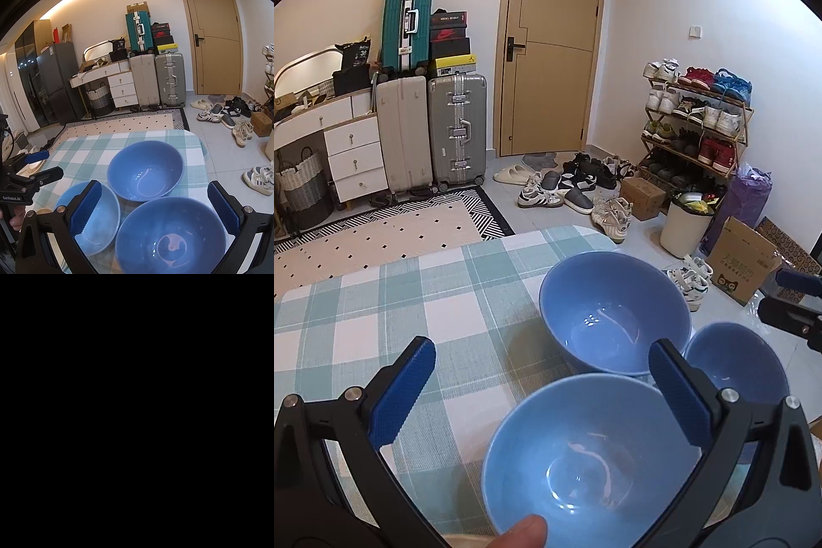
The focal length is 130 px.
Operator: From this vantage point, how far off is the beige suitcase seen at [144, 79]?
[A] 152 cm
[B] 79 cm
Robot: [A]
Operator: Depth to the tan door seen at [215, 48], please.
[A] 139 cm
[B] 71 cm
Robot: [A]
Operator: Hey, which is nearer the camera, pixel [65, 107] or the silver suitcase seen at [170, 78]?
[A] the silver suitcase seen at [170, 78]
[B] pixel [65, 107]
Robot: [A]
